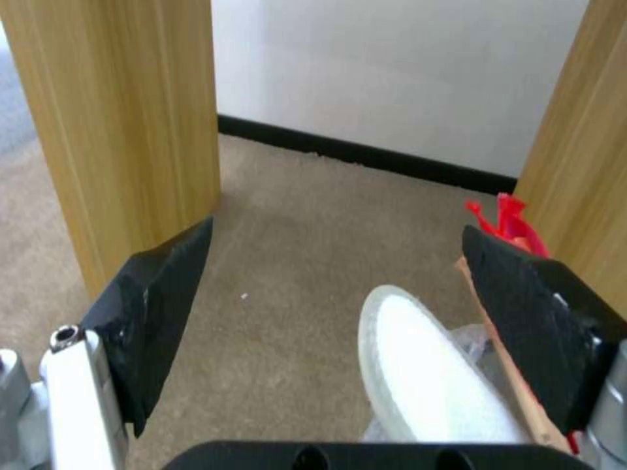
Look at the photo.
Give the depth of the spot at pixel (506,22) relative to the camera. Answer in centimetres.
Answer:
about 78.3cm
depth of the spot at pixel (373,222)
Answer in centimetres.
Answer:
about 82.5cm
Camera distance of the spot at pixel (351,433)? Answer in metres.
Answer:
about 0.475m
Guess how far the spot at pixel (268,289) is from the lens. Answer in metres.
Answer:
about 0.651m
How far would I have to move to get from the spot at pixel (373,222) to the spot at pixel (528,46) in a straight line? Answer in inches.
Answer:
about 20.1in
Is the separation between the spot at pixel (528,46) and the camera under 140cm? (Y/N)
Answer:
Y
